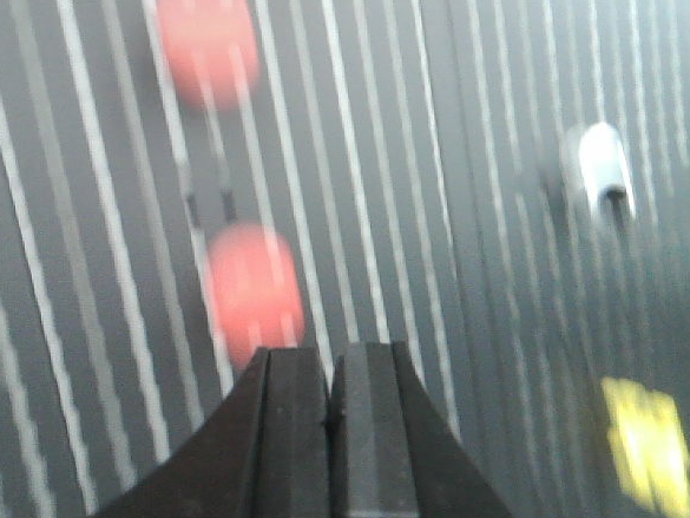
The actual distance between pixel (386, 125) and pixel (532, 288) is close to 13.1 centimeters.
From the camera's viewpoint, the farther of pixel (235, 153) and pixel (457, 32) is pixel (457, 32).
In the comparison between pixel (570, 332) and pixel (93, 104), the closer to the camera is pixel (93, 104).
Comparing pixel (532, 288) and pixel (386, 125), the more distant object is pixel (532, 288).
Taking depth into account, pixel (93, 104) and pixel (570, 332) are 28.8 centimeters apart.
The camera depth at pixel (418, 359) is 31.5 centimeters.
A straight line from pixel (418, 359) to pixel (457, 32) would be 17.4 centimeters long.
